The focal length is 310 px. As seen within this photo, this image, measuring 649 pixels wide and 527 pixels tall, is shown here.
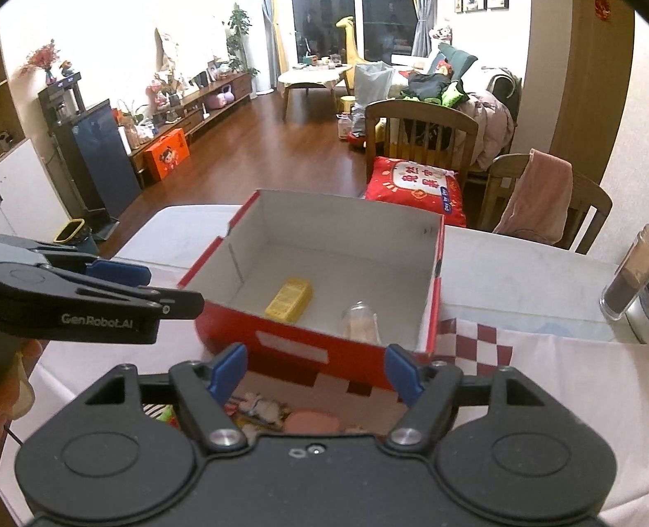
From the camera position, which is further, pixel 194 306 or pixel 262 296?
pixel 262 296

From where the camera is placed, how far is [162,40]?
222.4 cm

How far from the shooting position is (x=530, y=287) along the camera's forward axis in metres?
0.421

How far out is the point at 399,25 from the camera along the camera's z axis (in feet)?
10.858

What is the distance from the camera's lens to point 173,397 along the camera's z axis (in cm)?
7.7

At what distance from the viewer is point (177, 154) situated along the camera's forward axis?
247.9 centimetres

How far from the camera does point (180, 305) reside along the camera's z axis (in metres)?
0.150

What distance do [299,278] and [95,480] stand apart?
1.264ft

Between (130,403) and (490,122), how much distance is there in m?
1.869

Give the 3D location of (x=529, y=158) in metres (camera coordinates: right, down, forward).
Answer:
(0.593, -0.310, 0.709)

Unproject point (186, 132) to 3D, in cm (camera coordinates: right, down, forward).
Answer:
(-138.2, -134.0, 267.6)

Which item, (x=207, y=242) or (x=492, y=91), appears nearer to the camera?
(x=207, y=242)

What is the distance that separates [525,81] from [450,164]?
77.5cm

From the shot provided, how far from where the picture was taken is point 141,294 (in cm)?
12.5

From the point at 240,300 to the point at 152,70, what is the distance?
3215 mm

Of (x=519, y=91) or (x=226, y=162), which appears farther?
(x=226, y=162)

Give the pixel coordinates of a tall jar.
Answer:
(626, 280)

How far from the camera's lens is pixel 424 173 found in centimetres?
103.9
